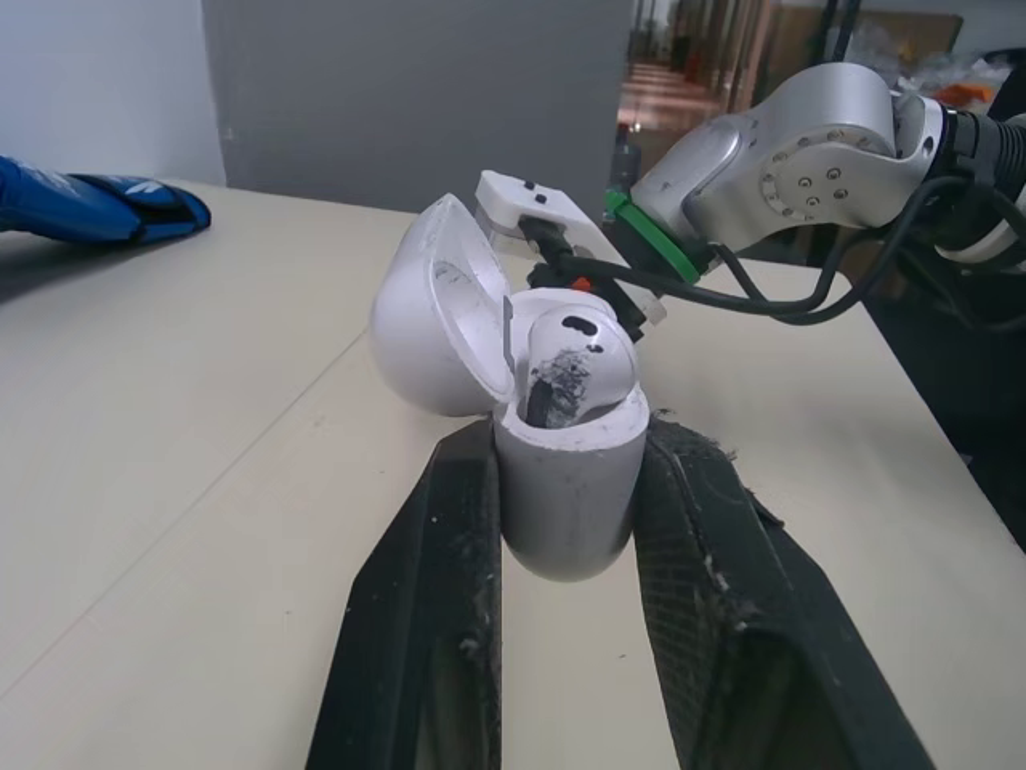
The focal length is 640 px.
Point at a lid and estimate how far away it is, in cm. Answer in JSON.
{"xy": [440, 313], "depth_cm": 8.9}
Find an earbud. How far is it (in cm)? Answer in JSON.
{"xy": [582, 361], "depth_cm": 8.0}
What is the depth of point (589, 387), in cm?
7.9
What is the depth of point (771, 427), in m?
0.378
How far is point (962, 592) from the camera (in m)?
0.275
